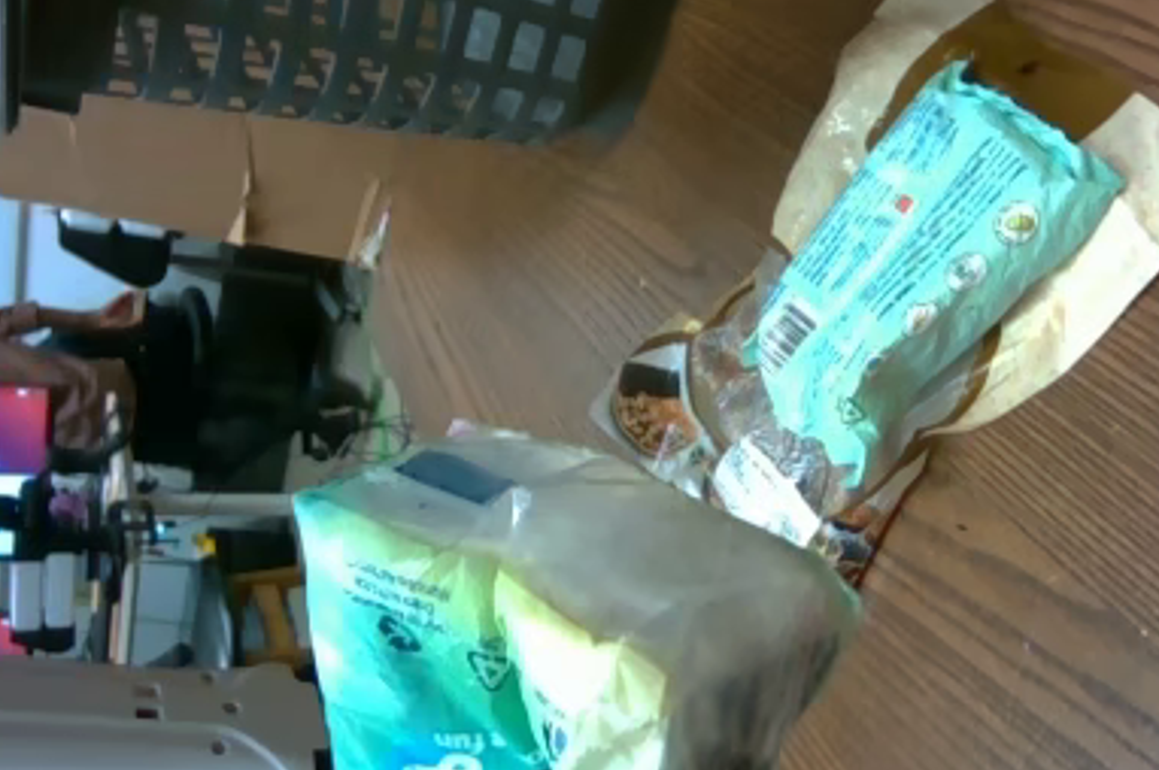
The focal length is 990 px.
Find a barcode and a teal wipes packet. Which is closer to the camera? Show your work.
Barcode: at (793, 322), depth ≈ 32.8 cm
Teal wipes packet: at (969, 210), depth ≈ 28.8 cm
Depths: 28.8 < 32.8
Closer: teal wipes packet
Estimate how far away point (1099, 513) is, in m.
0.29
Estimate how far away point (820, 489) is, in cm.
34.4
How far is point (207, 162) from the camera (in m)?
0.75
